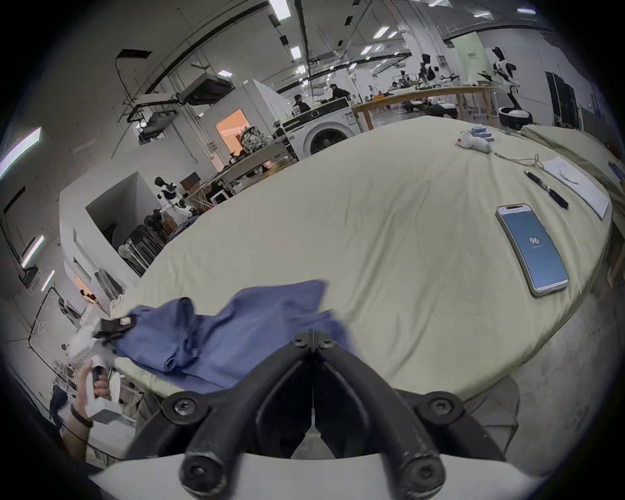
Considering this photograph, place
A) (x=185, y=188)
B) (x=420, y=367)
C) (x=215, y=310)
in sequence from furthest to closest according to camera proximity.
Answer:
(x=185, y=188) → (x=215, y=310) → (x=420, y=367)

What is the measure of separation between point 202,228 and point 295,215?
69.0 cm

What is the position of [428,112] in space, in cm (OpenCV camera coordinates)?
(247.7, -294.3, 268.4)

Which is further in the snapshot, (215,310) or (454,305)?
(215,310)

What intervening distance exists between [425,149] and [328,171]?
0.350m

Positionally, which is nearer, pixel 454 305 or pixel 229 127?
pixel 454 305

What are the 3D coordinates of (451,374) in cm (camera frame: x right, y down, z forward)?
(13.2, 11.7, 11.5)

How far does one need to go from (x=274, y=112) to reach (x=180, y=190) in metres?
4.082

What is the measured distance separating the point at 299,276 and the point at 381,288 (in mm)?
138

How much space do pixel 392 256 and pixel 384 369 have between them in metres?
0.152

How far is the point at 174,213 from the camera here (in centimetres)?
419.6

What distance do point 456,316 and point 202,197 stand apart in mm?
5511

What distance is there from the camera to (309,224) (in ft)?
1.342

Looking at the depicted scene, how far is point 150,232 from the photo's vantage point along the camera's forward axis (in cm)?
376.9

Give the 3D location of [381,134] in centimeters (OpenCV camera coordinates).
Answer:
(34.3, -57.5, 76.6)

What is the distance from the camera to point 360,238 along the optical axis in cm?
30.2

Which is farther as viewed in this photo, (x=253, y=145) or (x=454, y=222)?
(x=253, y=145)

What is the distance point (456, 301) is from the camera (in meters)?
0.158

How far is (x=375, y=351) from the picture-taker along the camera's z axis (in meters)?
0.169

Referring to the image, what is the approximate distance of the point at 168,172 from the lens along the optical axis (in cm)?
423.1

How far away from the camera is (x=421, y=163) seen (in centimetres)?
39.5

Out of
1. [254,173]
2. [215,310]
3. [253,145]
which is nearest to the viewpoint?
[215,310]

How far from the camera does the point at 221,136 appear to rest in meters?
5.271
